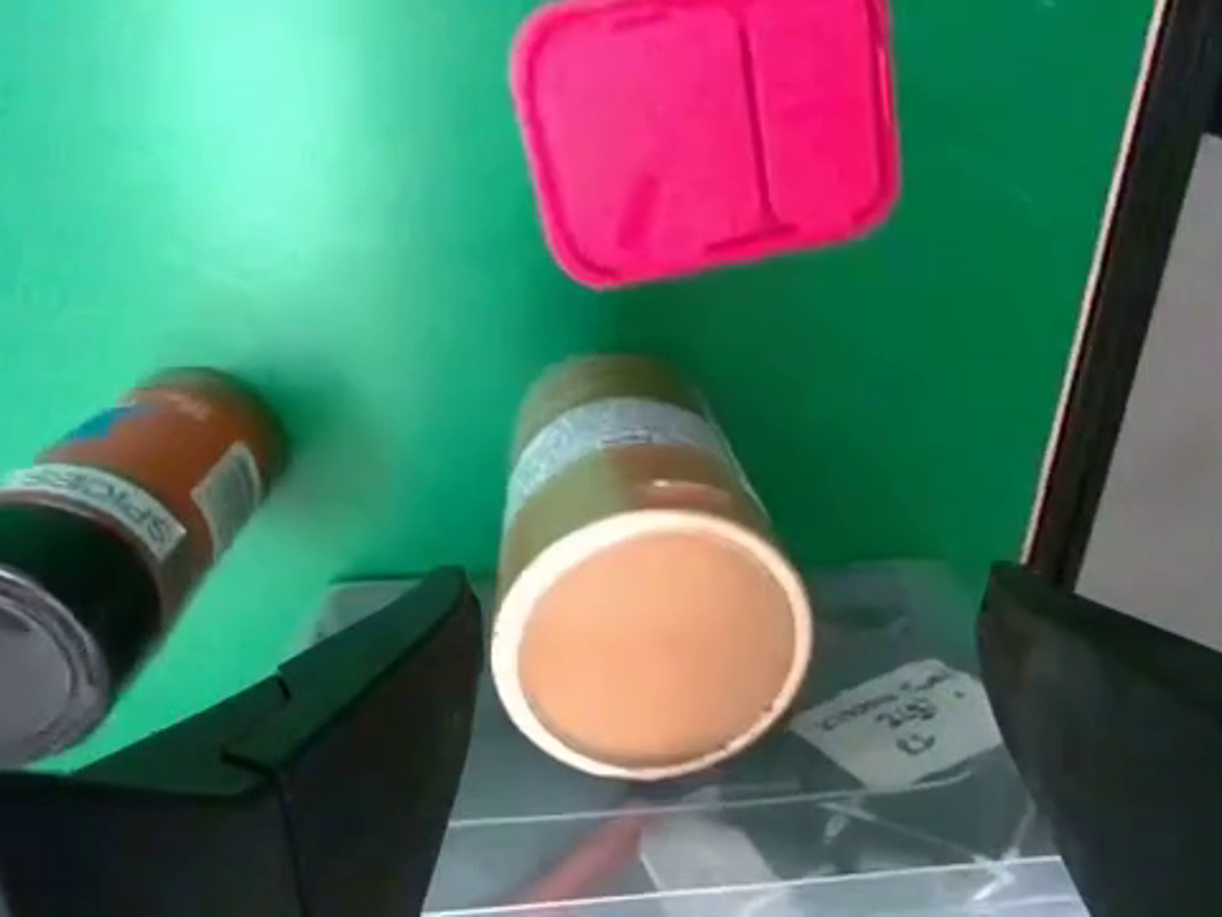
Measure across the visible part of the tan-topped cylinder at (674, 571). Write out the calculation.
True size ≈ 5.0 cm
Endpoints: (503, 554), (800, 584)
Apparent size = sqrt((800 - 503)^2 + (584 - 554)^2) = 299 px
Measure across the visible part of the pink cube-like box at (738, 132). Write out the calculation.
True size ≈ 6.4 cm
Endpoints: (528, 149), (896, 120)
Apparent size = sqrt((896 - 528)^2 + (149 - 120)^2) = 369 px
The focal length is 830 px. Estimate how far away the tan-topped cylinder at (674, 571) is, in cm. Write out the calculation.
Distance = focal length * true size / apparent size = 830 * 5.0 / 299 = 13.9 cm
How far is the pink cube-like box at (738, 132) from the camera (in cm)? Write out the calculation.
Distance = focal length * true size / apparent size = 830 * 6.4 / 369 = 14.4 cm
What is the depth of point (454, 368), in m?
0.234
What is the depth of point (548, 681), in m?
0.138
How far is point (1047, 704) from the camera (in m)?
0.089
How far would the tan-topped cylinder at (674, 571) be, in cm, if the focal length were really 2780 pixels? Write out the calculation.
Distance = focal length * true size / apparent size = 2780 * 5.0 / 299 = 46.5 cm
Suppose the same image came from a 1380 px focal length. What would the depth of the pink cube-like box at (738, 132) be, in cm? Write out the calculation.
Distance = focal length * true size / apparent size = 1380 * 6.4 / 369 = 23.9 cm
